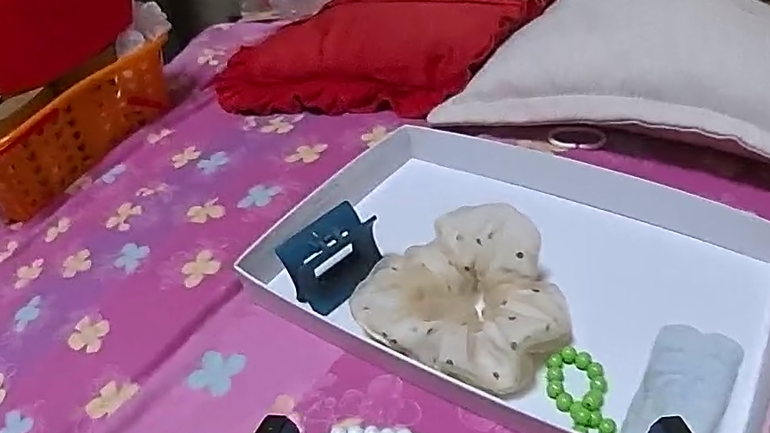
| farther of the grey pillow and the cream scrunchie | the grey pillow |
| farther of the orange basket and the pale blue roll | the orange basket |
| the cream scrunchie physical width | 11.0 cm |
